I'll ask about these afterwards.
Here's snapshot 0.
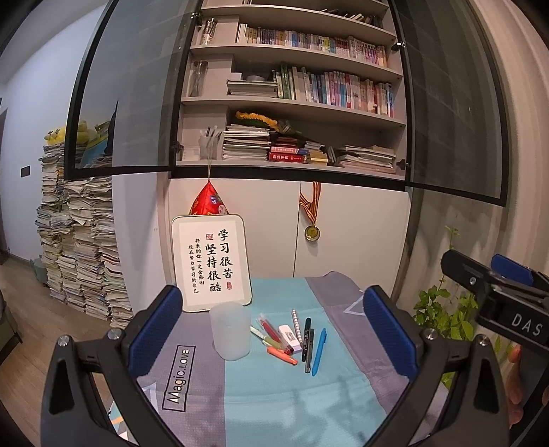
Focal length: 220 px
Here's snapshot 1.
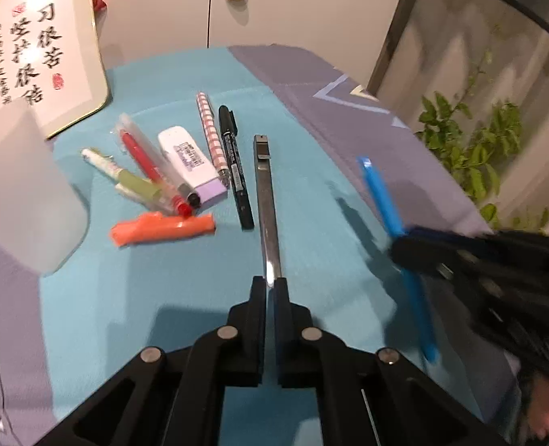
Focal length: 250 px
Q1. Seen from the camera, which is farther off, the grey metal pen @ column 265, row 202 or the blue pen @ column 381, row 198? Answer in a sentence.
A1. The grey metal pen is further.

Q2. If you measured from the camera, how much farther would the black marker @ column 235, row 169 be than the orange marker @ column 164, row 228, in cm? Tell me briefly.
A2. Estimated 4.0 cm.

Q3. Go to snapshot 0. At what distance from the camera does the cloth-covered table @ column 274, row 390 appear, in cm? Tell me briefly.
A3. 28.4 cm, roughly.

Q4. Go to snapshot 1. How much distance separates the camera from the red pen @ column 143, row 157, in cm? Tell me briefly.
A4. Around 16.2 cm.

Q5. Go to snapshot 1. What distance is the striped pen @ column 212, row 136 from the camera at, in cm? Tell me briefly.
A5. Around 19.0 cm.

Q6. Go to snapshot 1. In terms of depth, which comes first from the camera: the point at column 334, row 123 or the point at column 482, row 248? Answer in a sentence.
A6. The point at column 482, row 248 is closer to the camera.

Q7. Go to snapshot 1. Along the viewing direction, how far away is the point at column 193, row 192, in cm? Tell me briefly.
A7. Maybe 14.7 cm.

